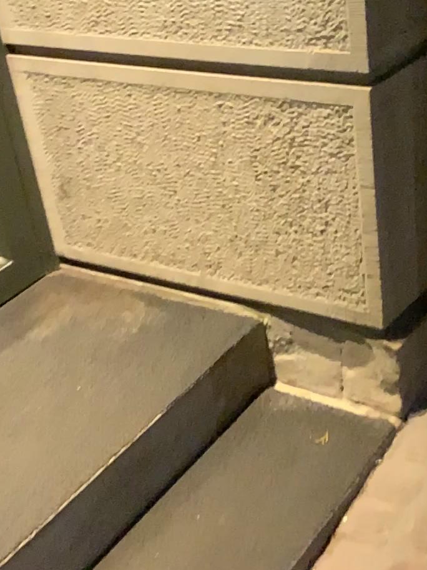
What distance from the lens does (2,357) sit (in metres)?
1.94

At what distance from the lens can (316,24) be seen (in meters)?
1.55

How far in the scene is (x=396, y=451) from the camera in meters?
1.80

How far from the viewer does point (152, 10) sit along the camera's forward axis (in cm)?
174

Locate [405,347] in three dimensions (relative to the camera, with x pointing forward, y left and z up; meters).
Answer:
(1.85, -0.36, -0.12)

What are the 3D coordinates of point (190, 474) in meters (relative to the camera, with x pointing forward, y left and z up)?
(1.80, 0.04, -0.34)

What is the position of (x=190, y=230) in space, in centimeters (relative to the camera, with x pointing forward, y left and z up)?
(195, 5, 11)

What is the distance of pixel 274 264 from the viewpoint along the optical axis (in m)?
1.86

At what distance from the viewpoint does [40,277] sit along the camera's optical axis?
85.9 inches

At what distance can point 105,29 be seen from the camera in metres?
1.83

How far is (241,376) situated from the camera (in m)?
1.93

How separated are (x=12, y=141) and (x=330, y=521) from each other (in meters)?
0.99

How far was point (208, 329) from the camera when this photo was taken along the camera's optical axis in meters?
1.95
